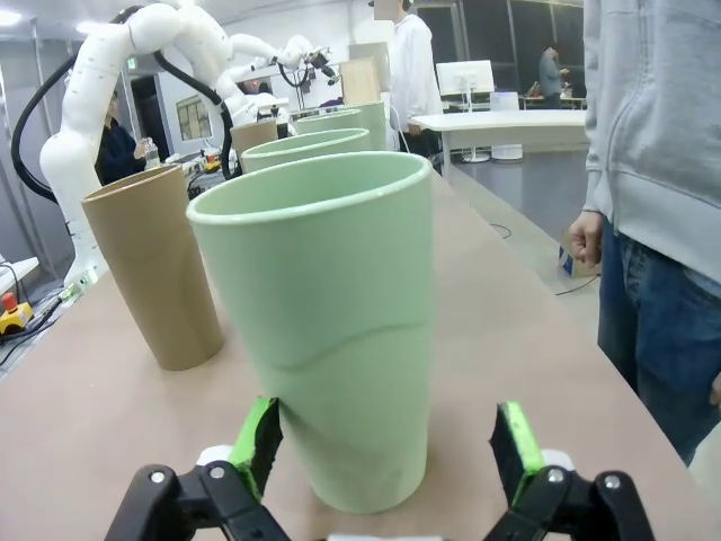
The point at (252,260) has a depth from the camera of 11.0 cm.
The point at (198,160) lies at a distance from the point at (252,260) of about 279.7 cm.
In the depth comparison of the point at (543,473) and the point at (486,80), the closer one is the point at (543,473).
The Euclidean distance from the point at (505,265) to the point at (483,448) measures 24.0 cm.
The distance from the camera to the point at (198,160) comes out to 254.7 cm.
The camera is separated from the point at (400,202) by 11.3 cm.
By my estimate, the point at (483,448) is 20.9 cm from the camera.
